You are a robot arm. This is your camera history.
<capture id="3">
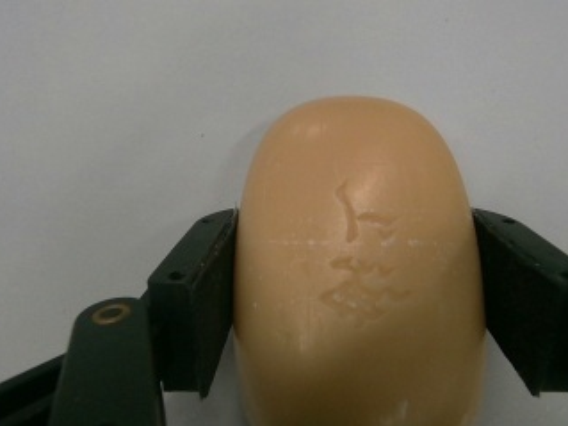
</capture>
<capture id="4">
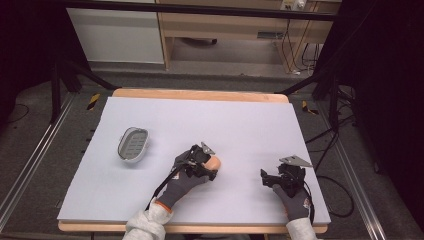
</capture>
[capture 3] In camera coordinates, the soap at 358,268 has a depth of 7.3 cm.
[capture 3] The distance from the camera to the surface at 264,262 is 7.7 cm.
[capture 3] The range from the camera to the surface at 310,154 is 8.3 cm.
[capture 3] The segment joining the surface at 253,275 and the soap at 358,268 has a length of 2.1 cm.
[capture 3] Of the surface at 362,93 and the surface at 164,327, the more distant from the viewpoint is the surface at 362,93.
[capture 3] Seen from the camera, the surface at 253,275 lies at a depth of 7.8 cm.
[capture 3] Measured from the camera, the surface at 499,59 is 12.3 cm away.
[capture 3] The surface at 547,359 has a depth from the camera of 6.5 cm.
